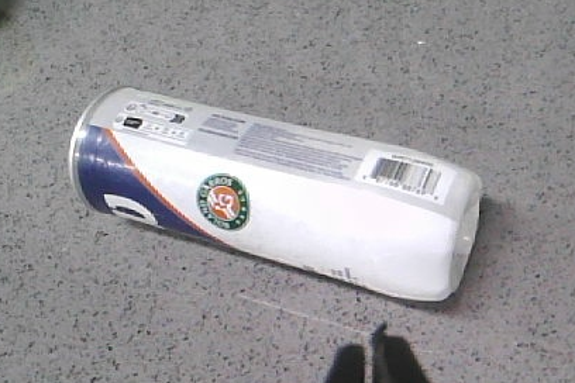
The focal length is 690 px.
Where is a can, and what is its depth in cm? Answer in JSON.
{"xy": [375, 216], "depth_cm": 31.5}
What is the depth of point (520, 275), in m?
0.368
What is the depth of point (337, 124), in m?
0.439
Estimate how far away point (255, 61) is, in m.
0.479
